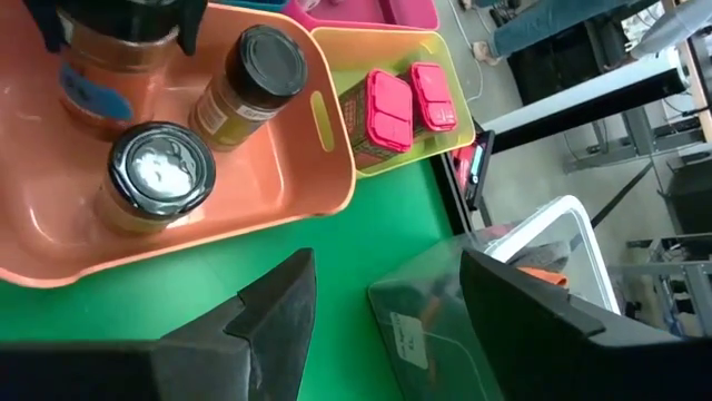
Quick one: the spot at (75, 46) or the spot at (695, 254), which is farther out from the camera?
Answer:
Looks like the spot at (695, 254).
closer one? the spot at (530, 35) / the spot at (136, 214)
Answer:
It looks like the spot at (136, 214) is nearer.
Say the depth of the spot at (503, 61). In m, please.
Answer:
The camera is 2.57 m from the spot at (503, 61).
Check whether the distance from the camera to the spot at (501, 31) is below 2.9 m. (yes/no)
Answer:
yes
Now find how far the spot at (501, 31) is from the spot at (503, 61). In m, please.
Answer:
Straight line: 0.40 m.
the depth at the spot at (671, 143) in m?
Answer:
2.29 m.
Could you work out the distance between the spot at (75, 46) and the spot at (695, 254) in m?
Answer:
Best guess: 4.17 m.
What's the straight distance from the spot at (671, 143) over to the spot at (530, 35) in m?
Answer:
My estimate is 1.17 m.
